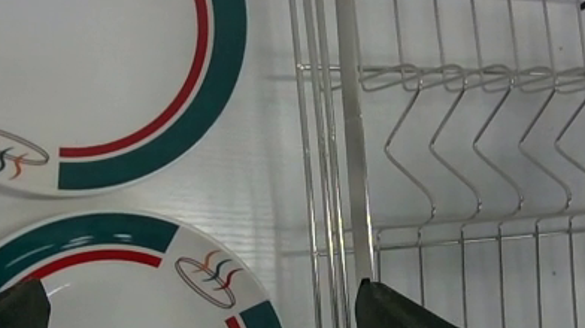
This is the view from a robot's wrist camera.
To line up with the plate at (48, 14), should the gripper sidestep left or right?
left
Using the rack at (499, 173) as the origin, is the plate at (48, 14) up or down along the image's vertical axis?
up
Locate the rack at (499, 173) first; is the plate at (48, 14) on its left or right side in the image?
left
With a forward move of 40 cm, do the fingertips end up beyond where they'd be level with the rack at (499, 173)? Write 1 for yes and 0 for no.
1
